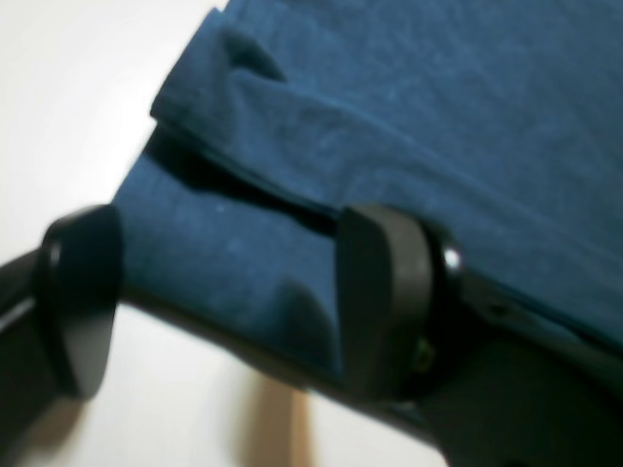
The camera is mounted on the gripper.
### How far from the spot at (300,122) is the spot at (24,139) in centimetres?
8.3

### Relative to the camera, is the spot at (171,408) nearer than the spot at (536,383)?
No

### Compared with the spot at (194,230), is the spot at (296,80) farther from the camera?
Yes

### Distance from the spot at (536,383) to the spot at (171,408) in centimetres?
8.9

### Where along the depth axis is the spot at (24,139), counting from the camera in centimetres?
12.8

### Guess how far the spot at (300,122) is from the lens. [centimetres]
14.8

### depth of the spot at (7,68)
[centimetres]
13.3

